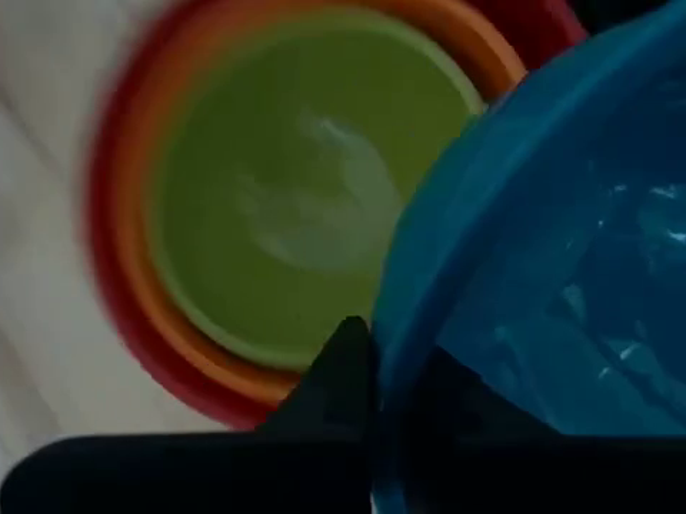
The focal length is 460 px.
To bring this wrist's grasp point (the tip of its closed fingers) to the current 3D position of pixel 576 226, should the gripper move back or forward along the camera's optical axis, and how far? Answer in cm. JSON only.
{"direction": "forward", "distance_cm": 2.4}

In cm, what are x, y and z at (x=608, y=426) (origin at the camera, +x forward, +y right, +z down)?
(14.0, 8.2, 5.2)

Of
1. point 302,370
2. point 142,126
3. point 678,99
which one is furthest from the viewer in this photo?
point 142,126

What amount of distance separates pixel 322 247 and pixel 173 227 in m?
0.084

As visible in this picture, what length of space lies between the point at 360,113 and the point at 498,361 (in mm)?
169

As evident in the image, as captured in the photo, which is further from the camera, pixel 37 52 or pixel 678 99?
pixel 37 52

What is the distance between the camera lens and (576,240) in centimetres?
13.5

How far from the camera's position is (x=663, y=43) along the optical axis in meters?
0.065

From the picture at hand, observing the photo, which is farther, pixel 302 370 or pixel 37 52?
pixel 37 52

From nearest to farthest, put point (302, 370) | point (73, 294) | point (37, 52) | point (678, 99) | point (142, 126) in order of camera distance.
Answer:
1. point (678, 99)
2. point (302, 370)
3. point (142, 126)
4. point (73, 294)
5. point (37, 52)

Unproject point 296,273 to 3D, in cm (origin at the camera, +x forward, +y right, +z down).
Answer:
(26.8, -2.7, 1.0)

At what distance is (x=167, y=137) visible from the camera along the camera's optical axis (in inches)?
10.33

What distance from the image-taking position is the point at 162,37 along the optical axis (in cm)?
25.2

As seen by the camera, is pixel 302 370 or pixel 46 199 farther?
pixel 46 199

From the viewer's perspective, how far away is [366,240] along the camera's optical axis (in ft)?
0.869

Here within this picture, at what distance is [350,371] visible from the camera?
0.076 meters

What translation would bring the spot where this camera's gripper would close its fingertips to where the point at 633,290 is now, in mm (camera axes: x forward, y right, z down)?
(28, 76, -10)

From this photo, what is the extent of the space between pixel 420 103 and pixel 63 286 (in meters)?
0.313

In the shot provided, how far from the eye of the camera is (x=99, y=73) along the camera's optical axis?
15.53 inches

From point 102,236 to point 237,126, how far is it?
0.096 m

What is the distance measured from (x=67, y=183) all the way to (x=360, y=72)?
27.7 cm

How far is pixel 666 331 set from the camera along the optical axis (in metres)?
0.137

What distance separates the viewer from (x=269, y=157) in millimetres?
276

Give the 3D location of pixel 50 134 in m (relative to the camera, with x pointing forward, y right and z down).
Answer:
(0.398, -0.251, -0.105)

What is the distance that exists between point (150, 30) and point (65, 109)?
0.200 metres

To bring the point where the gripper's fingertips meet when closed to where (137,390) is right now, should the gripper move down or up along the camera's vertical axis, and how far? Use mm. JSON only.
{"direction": "down", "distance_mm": 79}

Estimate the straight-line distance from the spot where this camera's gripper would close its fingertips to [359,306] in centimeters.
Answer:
13.4
